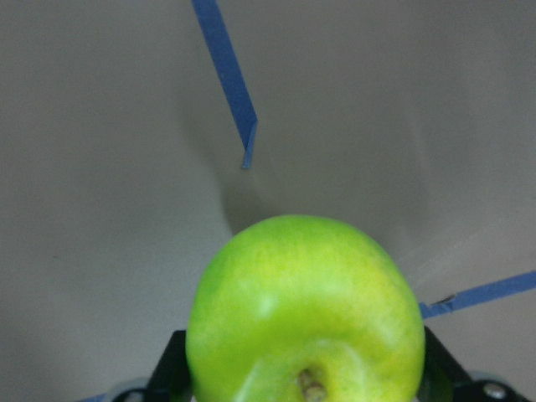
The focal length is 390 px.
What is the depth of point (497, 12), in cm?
15.4
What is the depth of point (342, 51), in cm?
16.0
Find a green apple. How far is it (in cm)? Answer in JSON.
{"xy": [306, 314], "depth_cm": 12.0}
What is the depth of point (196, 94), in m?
0.167
